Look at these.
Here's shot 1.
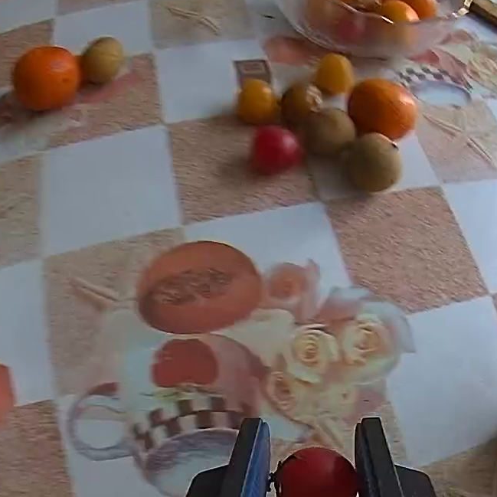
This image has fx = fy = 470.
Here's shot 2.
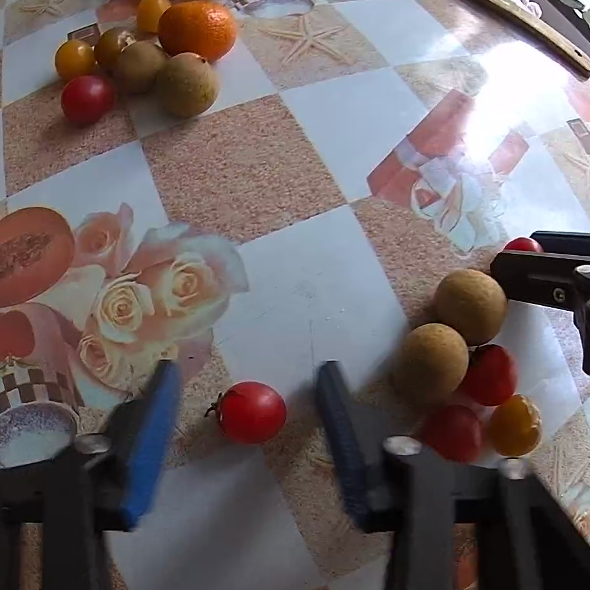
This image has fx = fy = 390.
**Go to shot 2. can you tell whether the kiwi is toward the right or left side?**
Left.

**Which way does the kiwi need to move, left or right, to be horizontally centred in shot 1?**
Left.

